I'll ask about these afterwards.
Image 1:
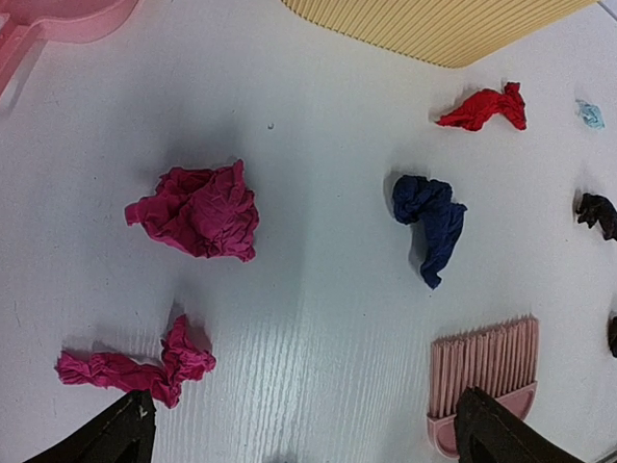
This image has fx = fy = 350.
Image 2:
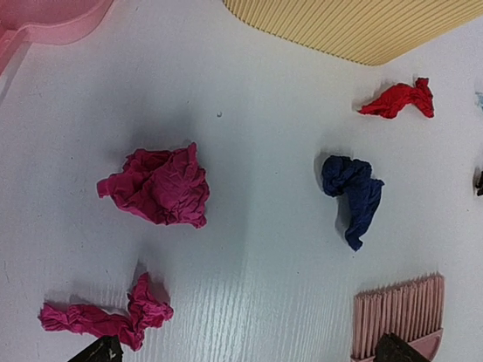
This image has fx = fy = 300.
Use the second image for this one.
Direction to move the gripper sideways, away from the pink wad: right.
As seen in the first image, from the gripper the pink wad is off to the left.
